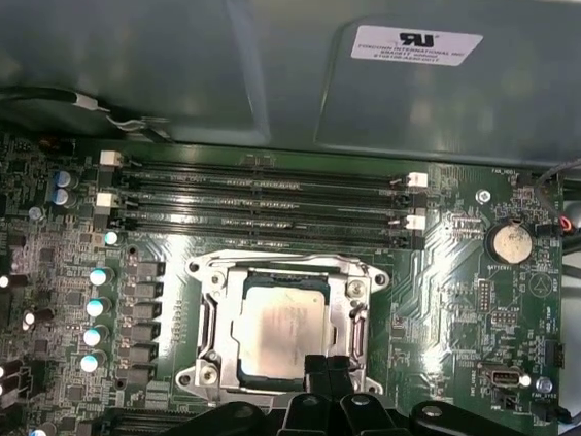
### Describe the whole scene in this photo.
A green computer motherboard sits inside a grey metal case, with a processor in its socket and long dark memory slots above it. Many small electronic parts cover the board, and a few cables run along the edges. Black gripper parts reach in from the bottom of the view.

### Camera-to-green circuit board at x=457, y=306 range in centimetres?
From where the picture was taken, the green circuit board at x=457, y=306 is about 20.7 centimetres away.

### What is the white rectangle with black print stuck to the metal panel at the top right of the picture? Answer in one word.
Label

### From the viewpoint of this shot, is the spot at x=356, y=321 under 30 centimetres away?
yes

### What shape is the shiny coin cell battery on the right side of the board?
The battery is round.

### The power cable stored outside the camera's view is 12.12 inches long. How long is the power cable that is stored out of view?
12.12 inches

### I'm wondering how far the point at x=442, y=252 is from the spot at x=356, y=321. (in centimetres)
The 3D distance between the spot at x=356, y=321 and the point at x=442, y=252 comes to 5.7 centimetres.

### i need the depth for the pale silver-beige square cpu at x=284, y=334
(in centimetres)
From where the picture was taken, the pale silver-beige square cpu at x=284, y=334 is about 19.7 centimetres away.

